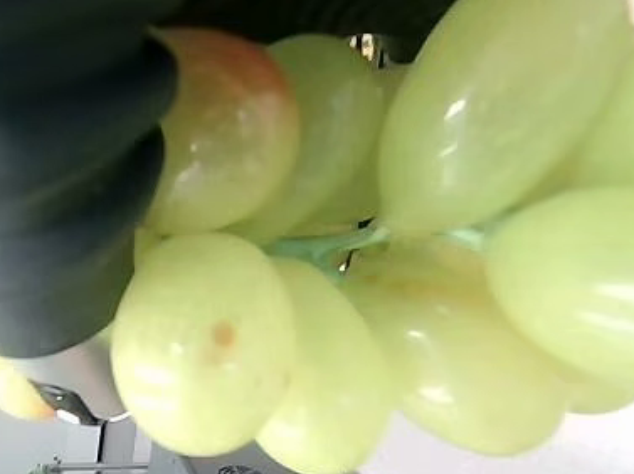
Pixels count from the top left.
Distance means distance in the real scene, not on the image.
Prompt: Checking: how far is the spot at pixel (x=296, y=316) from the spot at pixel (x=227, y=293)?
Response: That's roughly 19 millimeters.

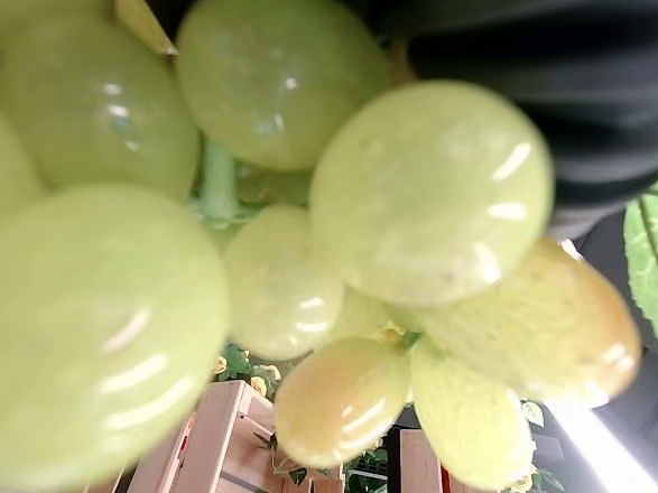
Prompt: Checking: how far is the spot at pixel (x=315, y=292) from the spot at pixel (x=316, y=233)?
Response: That's roughly 12 millimeters.

